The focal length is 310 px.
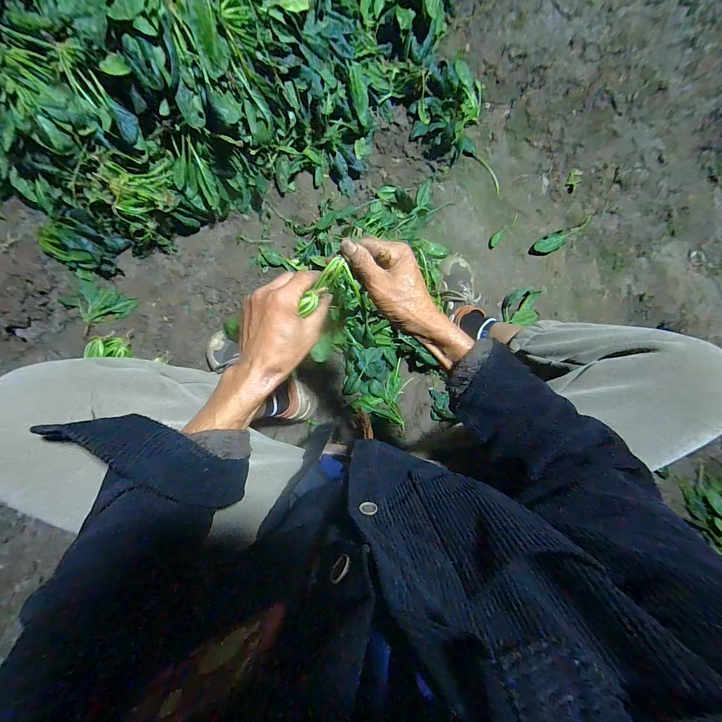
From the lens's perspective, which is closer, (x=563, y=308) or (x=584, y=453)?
(x=584, y=453)

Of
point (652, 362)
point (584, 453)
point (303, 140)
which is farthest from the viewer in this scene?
point (303, 140)

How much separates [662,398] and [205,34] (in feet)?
2.63

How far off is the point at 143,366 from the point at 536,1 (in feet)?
4.23

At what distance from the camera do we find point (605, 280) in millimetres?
849

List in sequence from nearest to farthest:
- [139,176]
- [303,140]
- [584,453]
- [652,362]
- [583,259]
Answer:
1. [584,453]
2. [652,362]
3. [139,176]
4. [303,140]
5. [583,259]

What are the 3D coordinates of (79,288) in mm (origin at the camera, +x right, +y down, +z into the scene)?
(-551, -142, 608)

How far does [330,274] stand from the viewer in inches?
12.90

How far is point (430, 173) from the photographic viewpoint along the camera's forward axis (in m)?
0.73

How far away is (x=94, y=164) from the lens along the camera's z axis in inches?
21.36

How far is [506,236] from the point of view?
82.2cm

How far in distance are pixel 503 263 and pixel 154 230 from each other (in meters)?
0.80

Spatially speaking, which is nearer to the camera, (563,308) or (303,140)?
(303,140)

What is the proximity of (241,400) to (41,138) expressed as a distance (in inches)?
24.09

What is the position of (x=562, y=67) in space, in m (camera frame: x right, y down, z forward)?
(0.535, -0.780, 0.825)

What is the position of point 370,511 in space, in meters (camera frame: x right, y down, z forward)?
(0.008, 0.126, 0.261)

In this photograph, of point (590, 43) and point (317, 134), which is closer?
point (317, 134)

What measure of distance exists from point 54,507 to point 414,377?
0.61 metres

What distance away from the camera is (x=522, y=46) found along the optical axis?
2.651ft

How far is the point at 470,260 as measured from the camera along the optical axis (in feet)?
2.55

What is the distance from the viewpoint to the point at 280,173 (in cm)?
65.0

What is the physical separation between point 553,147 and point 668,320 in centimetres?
58.2

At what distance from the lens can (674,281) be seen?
0.86 meters
